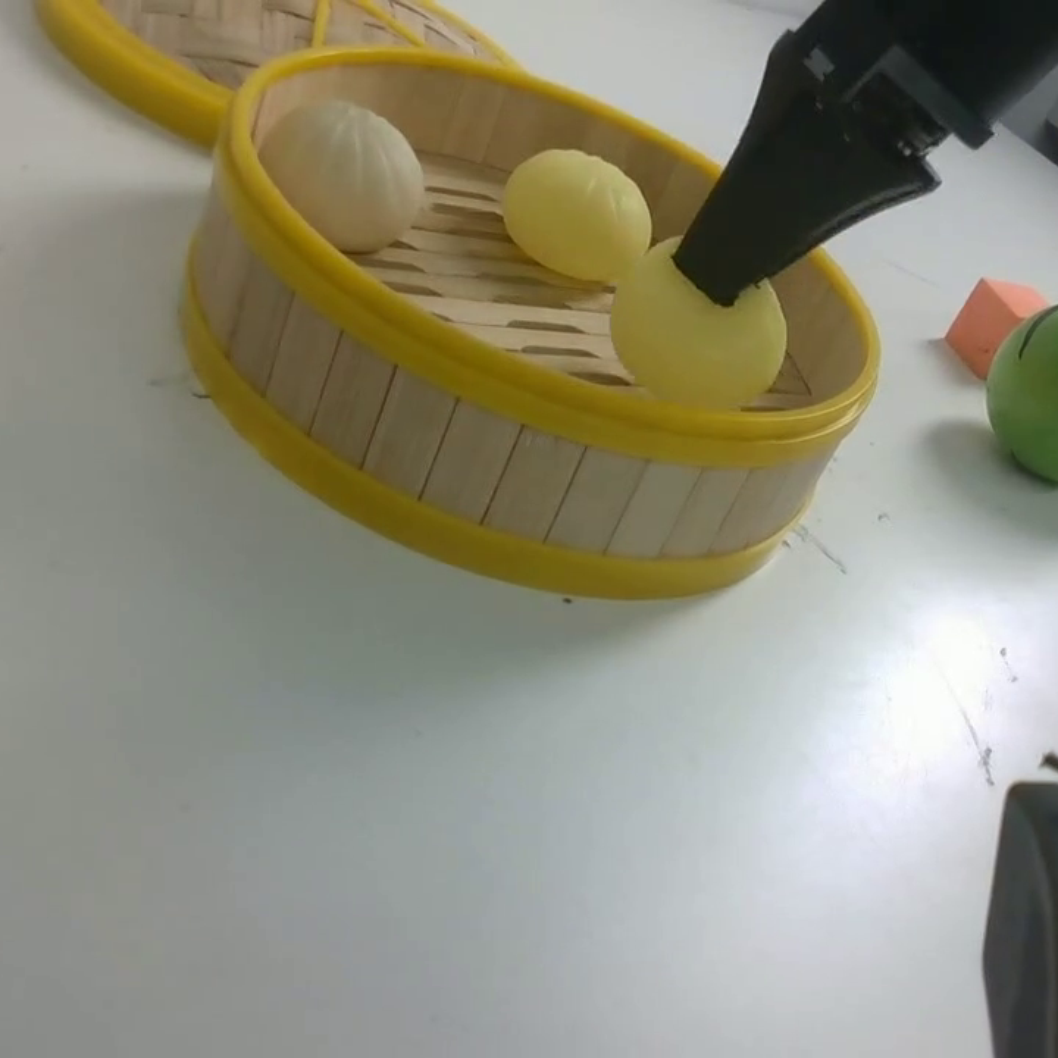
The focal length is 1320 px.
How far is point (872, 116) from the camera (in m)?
0.351
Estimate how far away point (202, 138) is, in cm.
49.7
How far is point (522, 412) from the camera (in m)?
0.351
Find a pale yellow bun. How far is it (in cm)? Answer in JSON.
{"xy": [576, 213], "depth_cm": 46.6}
